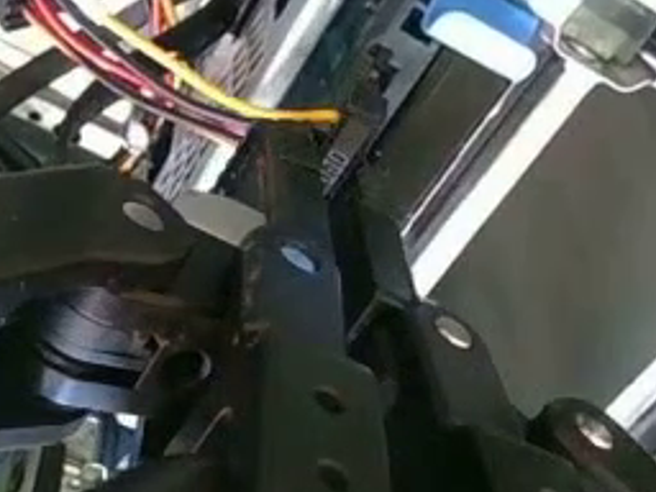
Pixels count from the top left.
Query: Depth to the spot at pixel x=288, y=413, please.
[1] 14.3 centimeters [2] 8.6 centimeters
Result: [2]
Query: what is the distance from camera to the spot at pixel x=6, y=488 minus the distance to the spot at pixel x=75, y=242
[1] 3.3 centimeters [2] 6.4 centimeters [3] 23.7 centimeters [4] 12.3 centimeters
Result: [3]
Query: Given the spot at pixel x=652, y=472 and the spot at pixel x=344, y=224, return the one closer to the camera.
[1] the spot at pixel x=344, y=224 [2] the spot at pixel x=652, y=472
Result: [2]
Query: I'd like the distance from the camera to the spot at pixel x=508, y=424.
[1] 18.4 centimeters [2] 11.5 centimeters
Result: [2]
